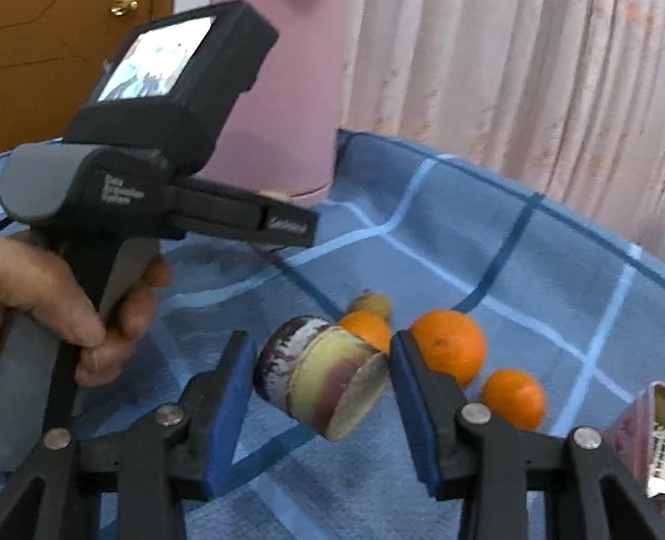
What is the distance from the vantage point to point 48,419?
0.102 m

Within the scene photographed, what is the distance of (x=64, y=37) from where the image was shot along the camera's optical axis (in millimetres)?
682

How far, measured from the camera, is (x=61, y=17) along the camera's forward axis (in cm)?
64.4

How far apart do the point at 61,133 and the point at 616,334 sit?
121.1cm

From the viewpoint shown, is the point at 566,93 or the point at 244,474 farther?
the point at 566,93

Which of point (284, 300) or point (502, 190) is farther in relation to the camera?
point (502, 190)

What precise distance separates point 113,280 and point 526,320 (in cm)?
25.9

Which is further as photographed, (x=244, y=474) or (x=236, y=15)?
(x=244, y=474)

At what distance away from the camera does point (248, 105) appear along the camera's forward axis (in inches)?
11.28

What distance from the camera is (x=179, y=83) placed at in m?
0.113

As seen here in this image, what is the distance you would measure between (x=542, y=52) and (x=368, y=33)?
0.627 meters

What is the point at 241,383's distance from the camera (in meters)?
0.101

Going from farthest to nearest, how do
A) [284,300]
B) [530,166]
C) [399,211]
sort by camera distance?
[530,166], [399,211], [284,300]

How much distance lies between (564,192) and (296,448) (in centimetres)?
152.3

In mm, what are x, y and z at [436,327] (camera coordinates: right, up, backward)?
(54, -30, -196)

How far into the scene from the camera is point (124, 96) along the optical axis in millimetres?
124

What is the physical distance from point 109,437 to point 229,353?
42 mm

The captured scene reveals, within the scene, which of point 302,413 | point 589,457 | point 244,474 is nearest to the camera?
point 589,457

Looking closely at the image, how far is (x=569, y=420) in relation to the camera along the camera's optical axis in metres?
0.186

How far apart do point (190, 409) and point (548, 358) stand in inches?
9.09

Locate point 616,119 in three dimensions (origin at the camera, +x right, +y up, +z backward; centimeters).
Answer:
(119.2, 59.7, -119.5)

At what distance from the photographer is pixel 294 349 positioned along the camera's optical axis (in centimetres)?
11.3

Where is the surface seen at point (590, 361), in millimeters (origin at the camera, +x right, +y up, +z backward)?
(183, -68, -225)
